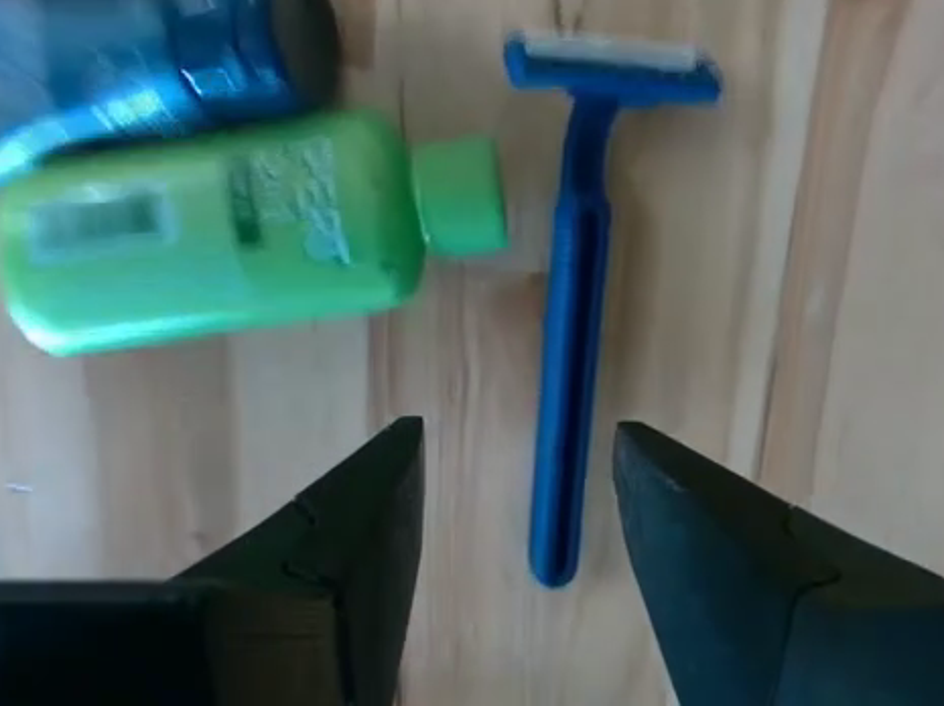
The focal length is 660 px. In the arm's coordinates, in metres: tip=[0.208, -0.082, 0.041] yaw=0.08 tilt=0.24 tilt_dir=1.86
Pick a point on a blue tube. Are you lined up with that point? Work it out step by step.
Blue tube: at (92, 67)
Going straight down, the gripper lands at: (513, 414)
Gap right in the image ≈ -0.075 m
Gap up in the image ≈ 0.067 m
Image right, in the arm's axes = (cos(yaw), sin(yaw)) = (cos(0.08), sin(0.08)) = (0.997, 0.080)
Image up, in the arm's axes = (-sin(yaw), cos(yaw)) = (-0.080, 0.997)
Move = gap right · image right + gap up · image up = -0.075 · (0.997, 0.080) + 0.067 · (-0.080, 0.997) = (-0.080, 0.061) m
New position = tip + move = (0.208, -0.082) + (-0.080, 0.061) = (0.128, -0.021) m
Length of the move = √((-0.080)² + 0.061²) = 0.101 m
Lined up (within 0.02 m)? 0.101 ≥ 0.02, so no
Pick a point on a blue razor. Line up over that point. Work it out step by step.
Blue razor: at (567, 303)
Going straight down, the gripper lands at: (513, 414)
Gap right in the image ≈ 0.011 m
Gap up in the image ≈ 0.025 m
Image right, in the arm's axes = (cos(yaw), sin(yaw)) = (cos(0.08), sin(0.08)) = (0.997, 0.080)
Image up, in the arm's axes = (-sin(yaw), cos(yaw)) = (-0.080, 0.997)
Move = gap right · image right + gap up · image up = 0.011 · (0.997, 0.080) + 0.025 · (-0.080, 0.997) = (0.009, 0.026) m
New position = tip + move = (0.208, -0.082) + (0.009, 0.026) = (0.217, -0.056) m
Length of the move = √(0.009² + 0.026²) = 0.028 m
Lined up already (within 0.02 m)? 0.028 ≥ 0.02, so no
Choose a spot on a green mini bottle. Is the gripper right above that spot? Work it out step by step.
Green mini bottle: at (242, 228)
Going straight down, the gripper lands at: (513, 414)
Gap right in the image ≈ -0.049 m
Gap up in the image ≈ 0.039 m
Image right, in the arm's axes = (cos(yaw), sin(yaw)) = (cos(0.08), sin(0.08)) = (0.997, 0.080)
Image up, in the arm's axes = (-sin(yaw), cos(yaw)) = (-0.080, 0.997)
Move = gap right · image right + gap up · image up = -0.049 · (0.997, 0.080) + 0.039 · (-0.080, 0.997) = (-0.052, 0.035) m
New position = tip + move = (0.208, -0.082) + (-0.052, 0.035) = (0.156, -0.047) m
Length of the move = √((-0.052)² + 0.035²) = 0.063 m
Lined up (within 0.02 m)? 0.063 ≥ 0.02, so no
